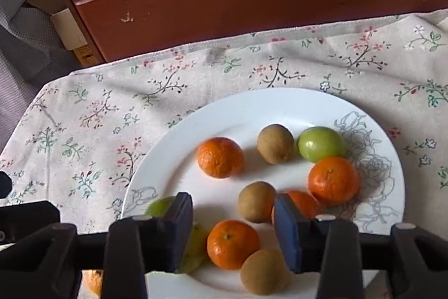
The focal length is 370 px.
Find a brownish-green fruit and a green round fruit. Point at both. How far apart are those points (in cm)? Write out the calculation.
Brownish-green fruit: at (275, 140), depth ≈ 25.9 cm
Green round fruit: at (319, 142), depth ≈ 24.7 cm
Difference in the image plane ≈ 2.9 cm
Depth difference = 25.9 - 24.7 = 1.2 cm
Total distance = √(difference in the image plane² + depth difference²) = √(2.9² + 1.2²) = 3.1 cm
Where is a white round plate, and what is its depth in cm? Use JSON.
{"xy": [168, 169], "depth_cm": 29.5}
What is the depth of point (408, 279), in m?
0.062
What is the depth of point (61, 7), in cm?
57.8
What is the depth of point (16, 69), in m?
0.550
